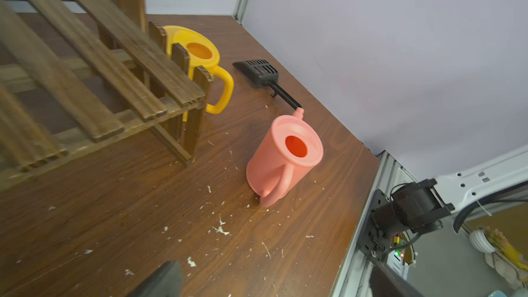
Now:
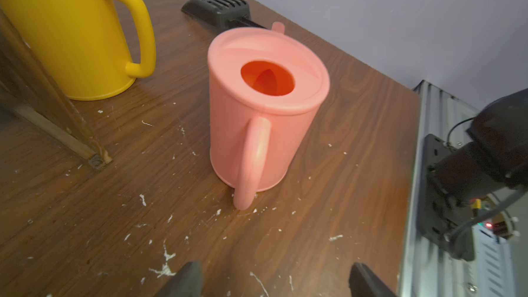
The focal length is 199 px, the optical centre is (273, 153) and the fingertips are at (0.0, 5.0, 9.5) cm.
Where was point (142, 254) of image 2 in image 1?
[209, 218]
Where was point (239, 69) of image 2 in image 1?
[284, 139]
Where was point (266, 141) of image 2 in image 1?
[291, 177]
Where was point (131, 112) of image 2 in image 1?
[203, 133]
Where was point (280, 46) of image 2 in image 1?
[304, 131]
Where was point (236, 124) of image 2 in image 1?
[276, 163]
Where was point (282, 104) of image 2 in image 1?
[300, 161]
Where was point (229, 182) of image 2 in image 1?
[256, 190]
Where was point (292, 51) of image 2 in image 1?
[309, 135]
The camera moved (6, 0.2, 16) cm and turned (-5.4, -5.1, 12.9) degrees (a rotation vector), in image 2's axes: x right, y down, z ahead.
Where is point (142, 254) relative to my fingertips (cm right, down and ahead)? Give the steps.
Same point in image 1: (209, 218)
Lens distortion: small
Without the rotation = (209, 218) rotated by (5.4, 5.1, -12.9) degrees = (243, 207)
Parallax in x = 243 − 142 = 101 px
Pixels from centre = 243 − 273 = -30 px
Depth = (focal length × move right − pixels from centre × move ahead) / parallax = (199 × 6 − (-30) × 16) / 101 = (1194 − (-480)) / 101 = 1674 / 101 = 16.6 cm
Right of the camera ≈ -11.0 cm
Down from the camera ≈ 7.9 cm
From the fingertips = (right, down, depth) − fingertips = (-11.0, 7.9, 16.6) − (0.0, 5.0, 9.5) = (-11.0, 2.9, 7.1) cm
Would closing now pinch that exact spot? no
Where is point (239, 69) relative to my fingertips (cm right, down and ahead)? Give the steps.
Same point in image 1: (284, 139)
Lens distortion: small
Without the rotation = (284, 139) rotated by (5.4, 5.1, -12.9) degrees = (296, 116)
Parallax in x = 296 − 239 = 57 px
Pixels from centre = 296 − 273 = 23 px
Depth = (focal length × move right − pixels from centre × move ahead) / parallax = (199 × 6 − 23 × 16) / 57 = (1194 − 368) / 57 = 826 / 57 = 14.5 cm
Right of the camera ≈ -2.5 cm
Down from the camera ≈ -5.7 cm
From the fingertips = (right, down, depth) − fingertips = (-2.5, -5.7, 14.5) − (0.0, 5.0, 9.5) = (-2.5, -10.7, 5.0) cm
Would closing now pinch that exact spot? no
